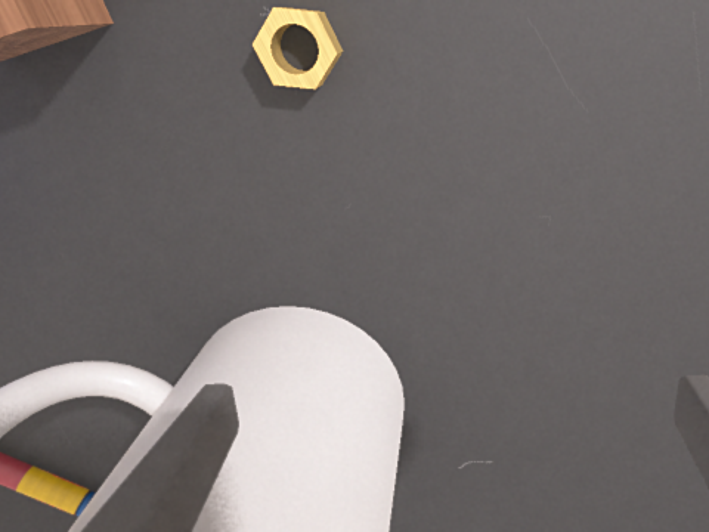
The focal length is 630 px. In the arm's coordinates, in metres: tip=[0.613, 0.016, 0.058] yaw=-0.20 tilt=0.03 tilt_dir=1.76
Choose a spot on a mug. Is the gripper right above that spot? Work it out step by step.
Mug: pixel (288, 414)
Spot straight below the gripper: (455, 233)
Error right in the image ≈ -0.042 m
Error up in the image ≈ -0.027 m
Image right, in the arm's axes = (cos(yaw), sin(yaw)) = (cos(-0.20), sin(-0.20)) = (0.980, -0.199)
Image up, in the arm's axes = (-sin(yaw), cos(yaw)) = (0.199, 0.980)
Move = error right · image right + error up · image up = -0.042 · (0.980, -0.199) + (-0.027) · (0.199, 0.980) = (-0.047, -0.018) m
New position = tip + move = (0.613, 0.016) + (-0.047, -0.018) = (0.566, -0.002) m
Length of the move = √((-0.047)² + (-0.018)²) = 0.050 m
Lined up (within 0.02 m)? 0.050 ≥ 0.02, so no
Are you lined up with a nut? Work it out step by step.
Nut: pixel (276, 58)
Spot straight below the gripper: (455, 233)
Error right in the image ≈ -0.047 m
Error up in the image ≈ 0.054 m
Image right, in the arm's axes = (cos(yaw), sin(yaw)) = (cos(-0.20), sin(-0.20)) = (0.980, -0.199)
Image up, in the arm's axes = (-sin(yaw), cos(yaw)) = (0.199, 0.980)
Move = error right · image right + error up · image up = -0.047 · (0.980, -0.199) + 0.054 · (0.199, 0.980) = (-0.035, 0.062) m
New position = tip + move = (0.613, 0.016) + (-0.035, 0.062) = (0.578, 0.078) m
Length of the move = √((-0.035)² + 0.062²) = 0.071 m
Lined up (within 0.02 m)? 0.071 ≥ 0.02, so no
